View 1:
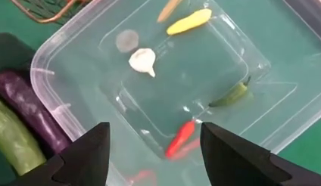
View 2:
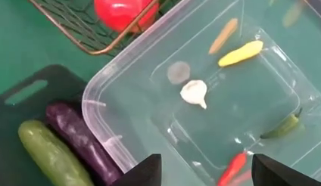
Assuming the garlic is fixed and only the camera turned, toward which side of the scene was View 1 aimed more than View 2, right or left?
right
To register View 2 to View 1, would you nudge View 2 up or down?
up
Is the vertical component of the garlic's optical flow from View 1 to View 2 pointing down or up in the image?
down
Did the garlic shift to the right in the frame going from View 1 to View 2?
yes
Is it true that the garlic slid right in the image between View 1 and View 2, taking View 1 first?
yes
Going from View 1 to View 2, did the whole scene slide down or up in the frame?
down
